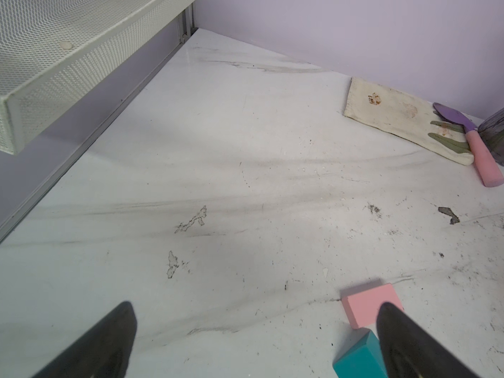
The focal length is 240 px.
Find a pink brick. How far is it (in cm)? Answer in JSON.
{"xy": [361, 304], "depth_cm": 25.9}
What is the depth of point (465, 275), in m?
0.313
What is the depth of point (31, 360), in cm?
21.0
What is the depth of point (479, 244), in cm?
34.2
